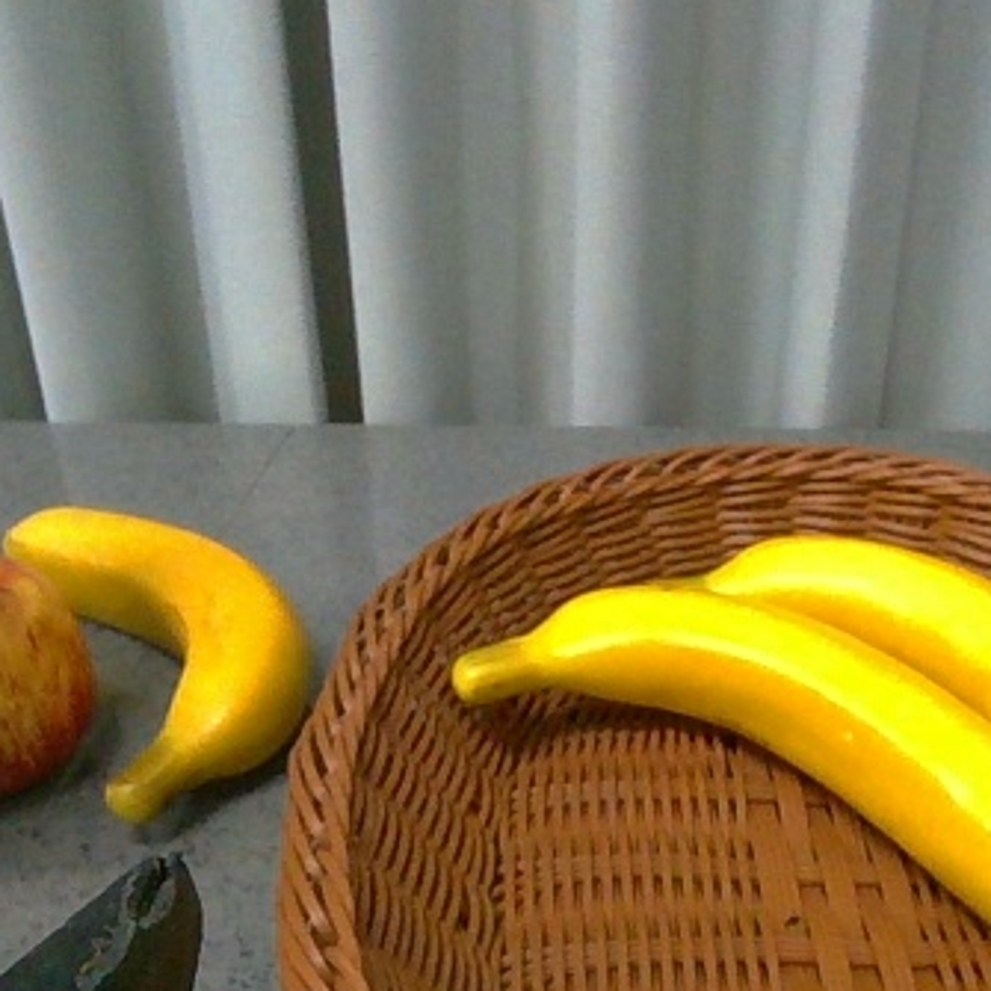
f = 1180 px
Input: What's the forward offset of the wicker basket at (397, 927) from the fingertips along the tool axis? I need it in mm. Answer in a sentence.
Output: That'd be 114 mm.
Input: Determine if the wicker basket at (397, 927) is positioned left of the end effector. Write 1 for yes and 0 for no.
Output: 1
